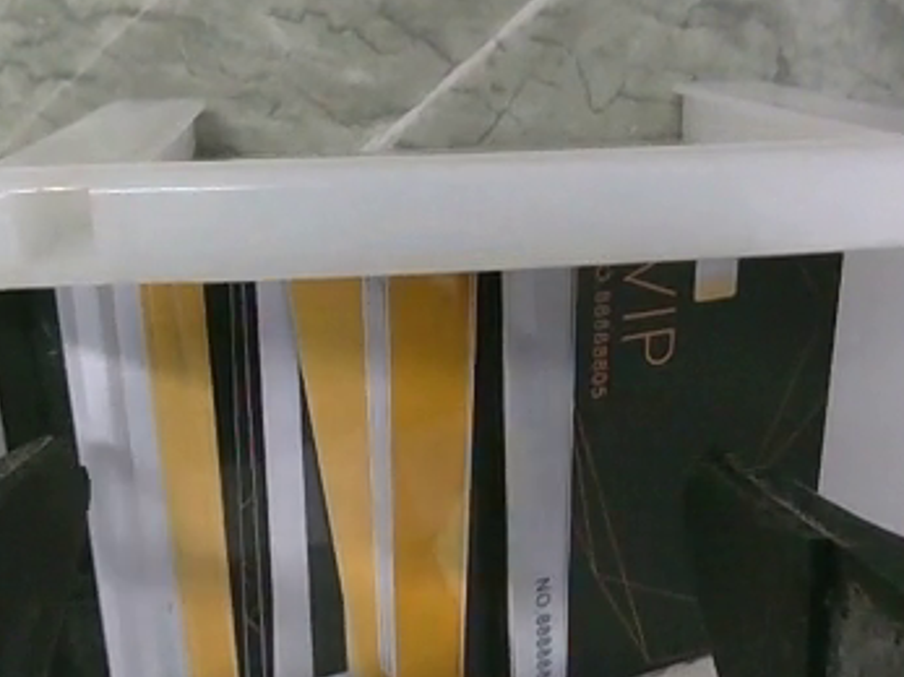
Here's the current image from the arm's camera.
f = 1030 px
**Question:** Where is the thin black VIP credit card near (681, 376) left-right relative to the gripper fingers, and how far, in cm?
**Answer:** 4.5 cm to the right

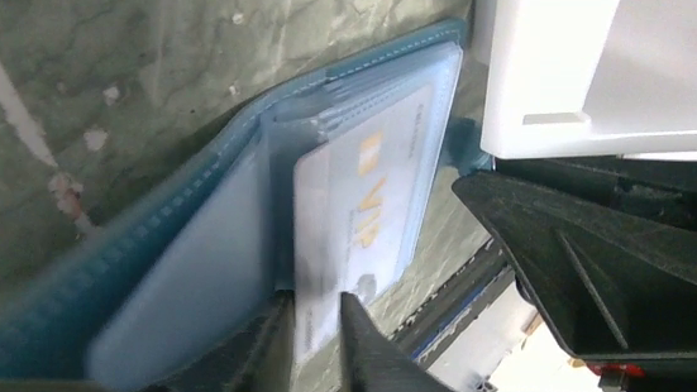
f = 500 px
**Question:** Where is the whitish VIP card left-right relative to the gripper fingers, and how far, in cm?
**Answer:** 0.3 cm to the right

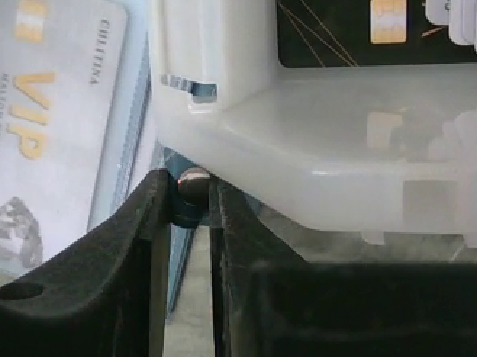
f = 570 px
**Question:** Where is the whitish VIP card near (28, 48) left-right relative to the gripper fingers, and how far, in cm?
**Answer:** 4.8 cm to the left

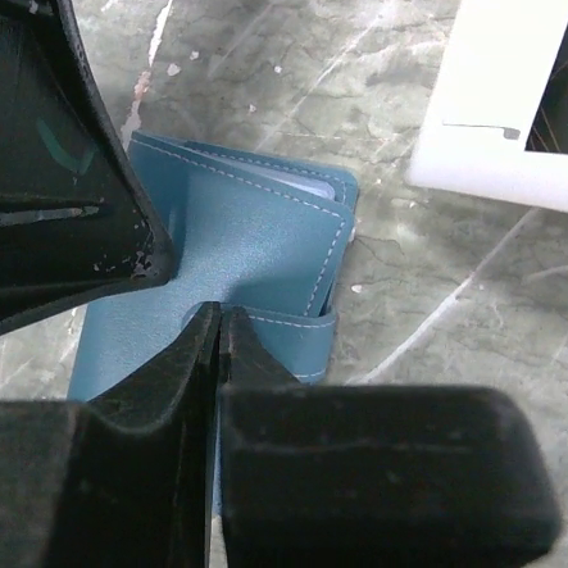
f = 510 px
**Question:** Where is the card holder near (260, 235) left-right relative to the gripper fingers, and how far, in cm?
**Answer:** 0.8 cm to the right

